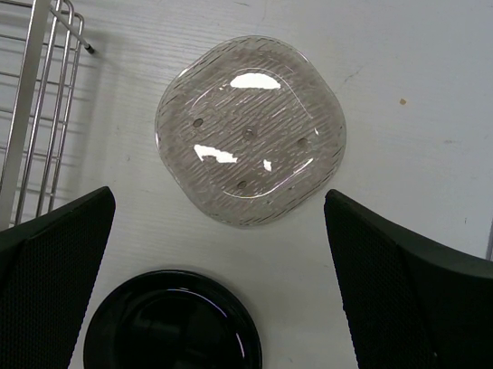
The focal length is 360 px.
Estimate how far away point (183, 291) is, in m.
0.296
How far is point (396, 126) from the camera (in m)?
0.303
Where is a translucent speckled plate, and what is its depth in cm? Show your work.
Pixel: (250, 124)
Edges: (179, 183), (321, 78)
Apparent span = √((321 − 179)² + (183 − 78)²) = 177 px
True span ≈ 15.3 cm
Depth = focal length × true span ÷ apparent span = 360 × 15.3 ÷ 177 = 31.1 cm
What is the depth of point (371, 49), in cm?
30.3
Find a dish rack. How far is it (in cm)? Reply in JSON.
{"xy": [9, 32], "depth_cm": 31.5}
